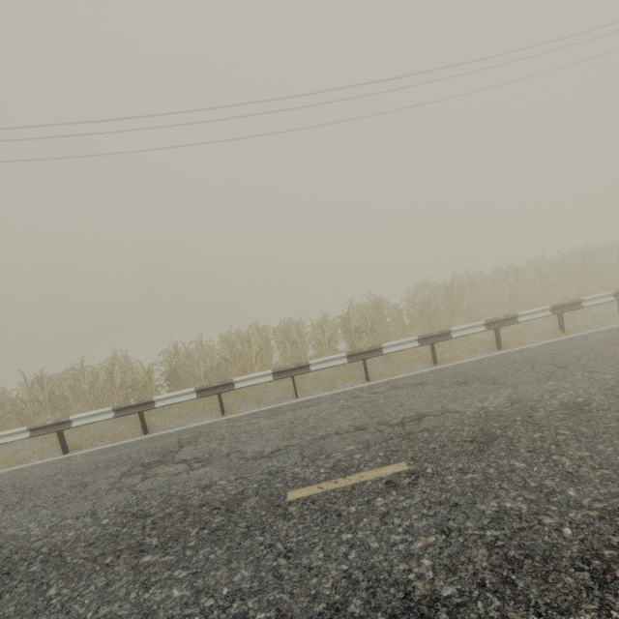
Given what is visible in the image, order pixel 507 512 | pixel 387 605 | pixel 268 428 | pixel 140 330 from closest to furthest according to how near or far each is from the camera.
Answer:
pixel 387 605 < pixel 507 512 < pixel 268 428 < pixel 140 330

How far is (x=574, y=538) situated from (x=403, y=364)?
254 inches

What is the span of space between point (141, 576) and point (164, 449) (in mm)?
3333

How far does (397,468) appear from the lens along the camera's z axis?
4438 millimetres

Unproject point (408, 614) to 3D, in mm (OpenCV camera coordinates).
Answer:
(846, 2605, 2643)

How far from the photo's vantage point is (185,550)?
376 centimetres

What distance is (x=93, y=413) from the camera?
7.62 metres

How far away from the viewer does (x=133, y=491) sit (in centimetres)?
521

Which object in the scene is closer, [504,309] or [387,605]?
[387,605]

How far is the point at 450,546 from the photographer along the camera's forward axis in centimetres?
314

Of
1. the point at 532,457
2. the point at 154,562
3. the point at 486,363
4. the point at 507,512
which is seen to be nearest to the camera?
the point at 507,512

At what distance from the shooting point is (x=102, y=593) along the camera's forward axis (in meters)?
3.41

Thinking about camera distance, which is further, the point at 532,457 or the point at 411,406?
the point at 411,406

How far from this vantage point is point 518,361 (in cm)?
746

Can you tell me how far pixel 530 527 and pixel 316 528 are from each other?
2274mm

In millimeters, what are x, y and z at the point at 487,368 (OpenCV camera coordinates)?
(4252, 1417, 7375)

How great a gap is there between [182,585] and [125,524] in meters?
1.70

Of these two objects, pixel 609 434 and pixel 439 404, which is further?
pixel 439 404

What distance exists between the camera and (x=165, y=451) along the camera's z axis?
257 inches
